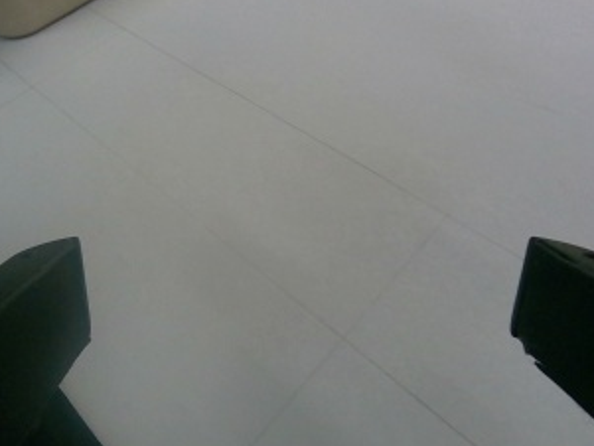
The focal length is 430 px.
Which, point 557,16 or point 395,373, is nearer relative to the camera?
point 395,373

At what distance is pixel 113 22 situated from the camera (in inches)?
14.29

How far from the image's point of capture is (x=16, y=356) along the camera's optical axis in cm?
6.1

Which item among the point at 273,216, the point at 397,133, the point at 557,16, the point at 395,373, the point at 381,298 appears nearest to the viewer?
the point at 395,373

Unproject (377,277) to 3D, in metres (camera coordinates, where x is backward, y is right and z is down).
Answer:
(-0.224, 0.041, 0.028)

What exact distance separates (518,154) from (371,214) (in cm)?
9.7

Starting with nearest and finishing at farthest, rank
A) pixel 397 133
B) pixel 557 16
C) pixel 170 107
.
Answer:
pixel 397 133 < pixel 170 107 < pixel 557 16

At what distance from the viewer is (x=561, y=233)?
23.5cm

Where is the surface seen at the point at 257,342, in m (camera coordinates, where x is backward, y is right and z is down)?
(-0.207, -0.019, 0.058)

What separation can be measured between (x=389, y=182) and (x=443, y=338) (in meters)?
0.09

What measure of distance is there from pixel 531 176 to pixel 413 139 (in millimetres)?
69

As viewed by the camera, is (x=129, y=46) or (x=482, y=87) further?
(x=129, y=46)

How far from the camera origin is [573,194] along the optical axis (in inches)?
9.80

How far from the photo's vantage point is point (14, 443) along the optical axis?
60mm

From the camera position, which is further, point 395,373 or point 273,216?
point 273,216

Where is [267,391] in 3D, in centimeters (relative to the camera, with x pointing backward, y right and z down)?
(-19.4, -1.4, 7.7)

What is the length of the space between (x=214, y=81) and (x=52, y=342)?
0.906ft

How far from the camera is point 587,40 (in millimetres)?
319

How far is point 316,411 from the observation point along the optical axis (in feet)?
0.62

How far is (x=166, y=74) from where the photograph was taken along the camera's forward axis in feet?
1.06

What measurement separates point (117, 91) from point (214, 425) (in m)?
0.25

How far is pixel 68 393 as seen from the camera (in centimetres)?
19.4
